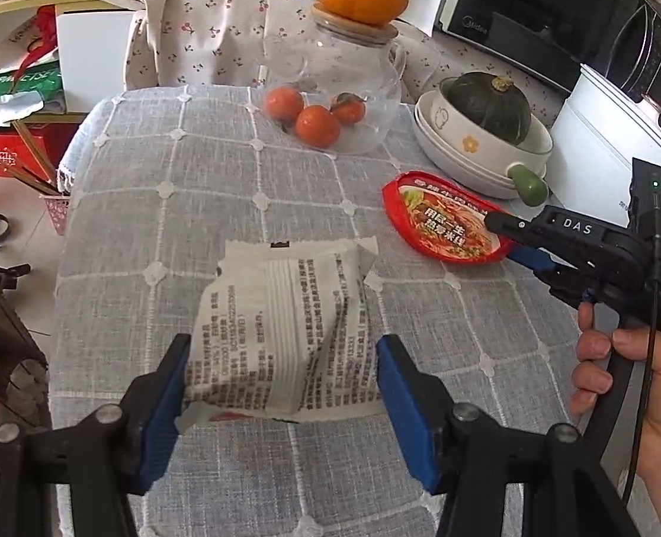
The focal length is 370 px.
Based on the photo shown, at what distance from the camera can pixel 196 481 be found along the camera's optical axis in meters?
0.13

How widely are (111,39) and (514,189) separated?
53.3 centimetres

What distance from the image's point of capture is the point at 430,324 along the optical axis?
0.24 meters

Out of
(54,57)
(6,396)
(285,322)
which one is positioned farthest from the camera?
(54,57)

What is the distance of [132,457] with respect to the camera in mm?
60

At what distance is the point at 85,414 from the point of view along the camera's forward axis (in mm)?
134

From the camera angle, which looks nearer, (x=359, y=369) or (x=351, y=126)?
(x=359, y=369)

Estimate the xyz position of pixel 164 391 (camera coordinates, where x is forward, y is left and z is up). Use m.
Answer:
(0.080, 0.040, -0.031)

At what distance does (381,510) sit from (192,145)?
0.29 m

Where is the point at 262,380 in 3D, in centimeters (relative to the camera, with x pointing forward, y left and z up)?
(10.2, 1.9, -3.3)

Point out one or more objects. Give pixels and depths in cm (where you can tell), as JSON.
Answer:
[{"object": "stacked white bowls", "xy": [467, 151], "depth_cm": 33.4}, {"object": "dark green squash", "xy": [491, 106], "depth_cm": 32.1}, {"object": "glass jar", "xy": [337, 80]}, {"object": "white printed wrapper", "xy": [284, 334], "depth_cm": 10.9}, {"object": "red noodle-cup lid", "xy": [443, 225], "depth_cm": 28.0}]

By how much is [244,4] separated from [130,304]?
1.273 feet

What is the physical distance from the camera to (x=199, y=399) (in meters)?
0.09

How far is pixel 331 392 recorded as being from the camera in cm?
11.6

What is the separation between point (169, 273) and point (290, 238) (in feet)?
0.28

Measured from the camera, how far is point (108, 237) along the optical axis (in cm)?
19.6

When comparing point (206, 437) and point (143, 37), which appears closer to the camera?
point (206, 437)

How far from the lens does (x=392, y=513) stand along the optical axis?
15.1cm
